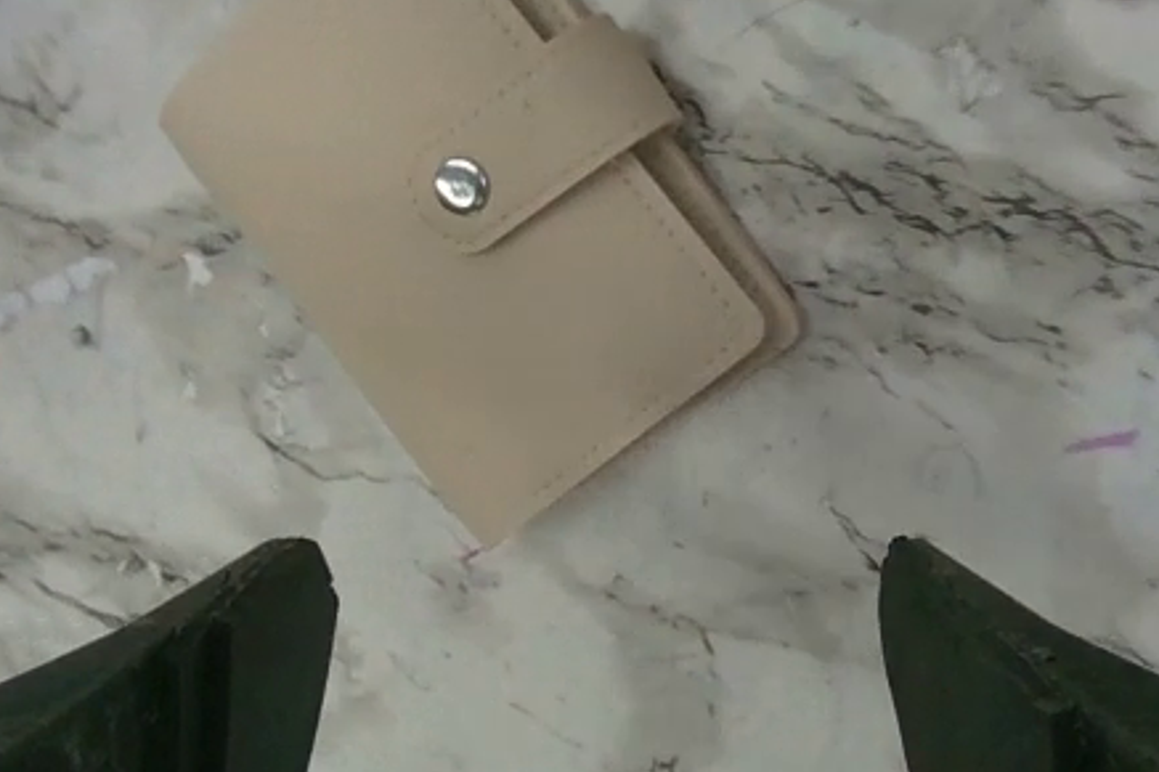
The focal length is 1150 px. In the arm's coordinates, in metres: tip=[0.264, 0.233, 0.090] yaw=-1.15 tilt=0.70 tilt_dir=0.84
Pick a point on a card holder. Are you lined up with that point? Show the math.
Card holder: at (420, 118)
Where the gripper would land, going straight down: (738, 429)
Offset right in the image: about -0.053 m
Offset up in the image: about 0.058 m
Image right, in the arm's axes = (cos(yaw), sin(yaw)) = (cos(-1.15), sin(-1.15)) = (0.408, -0.913)
Image up, in the arm's axes = (-sin(yaw), cos(yaw)) = (0.913, 0.408)
Move = offset right * image right + offset up * image up = -0.053 * (0.408, -0.913) + 0.058 * (0.913, 0.408) = (0.031, 0.072) m
Goal = tip + move = (0.264, 0.233) + (0.031, 0.072) = (0.295, 0.305) m
Length of the move = sqrt(0.031^2 + 0.072^2) = 0.078 m
Lined up (within 0.02 m)? 0.078 >= 0.02, so no
